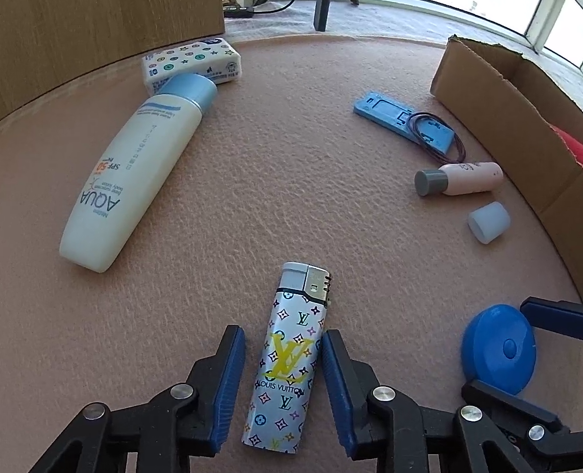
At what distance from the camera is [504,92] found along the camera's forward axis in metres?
0.16

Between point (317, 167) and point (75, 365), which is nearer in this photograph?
point (75, 365)

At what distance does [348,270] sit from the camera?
0.14 meters

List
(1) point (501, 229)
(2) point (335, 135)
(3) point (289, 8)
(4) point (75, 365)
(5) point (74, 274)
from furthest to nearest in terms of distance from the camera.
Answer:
(3) point (289, 8)
(2) point (335, 135)
(1) point (501, 229)
(5) point (74, 274)
(4) point (75, 365)

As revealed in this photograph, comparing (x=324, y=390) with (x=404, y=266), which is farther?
(x=404, y=266)

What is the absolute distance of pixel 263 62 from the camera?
23.6 cm

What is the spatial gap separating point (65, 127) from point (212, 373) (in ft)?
0.80

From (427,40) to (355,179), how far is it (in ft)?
1.11

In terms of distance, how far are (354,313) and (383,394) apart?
0.06 meters

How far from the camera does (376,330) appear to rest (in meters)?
0.13

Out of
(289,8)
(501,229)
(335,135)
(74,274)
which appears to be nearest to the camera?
(74,274)

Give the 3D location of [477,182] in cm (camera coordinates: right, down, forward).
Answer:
(11.9, -3.6, 16.1)

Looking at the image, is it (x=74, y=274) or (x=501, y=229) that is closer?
(x=74, y=274)

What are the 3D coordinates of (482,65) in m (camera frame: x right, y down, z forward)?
(0.146, -0.134, 0.165)

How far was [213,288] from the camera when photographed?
0.431ft

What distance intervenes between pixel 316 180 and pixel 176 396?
13.2 centimetres

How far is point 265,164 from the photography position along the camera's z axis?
0.560 ft

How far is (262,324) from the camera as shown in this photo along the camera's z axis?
12.4cm

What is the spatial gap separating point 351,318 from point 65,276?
0.15 m

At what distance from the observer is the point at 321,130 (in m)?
0.19

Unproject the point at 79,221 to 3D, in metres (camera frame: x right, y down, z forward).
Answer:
(-0.104, -0.009, 0.120)

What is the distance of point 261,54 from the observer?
0.804 ft

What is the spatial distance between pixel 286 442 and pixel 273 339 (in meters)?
0.04
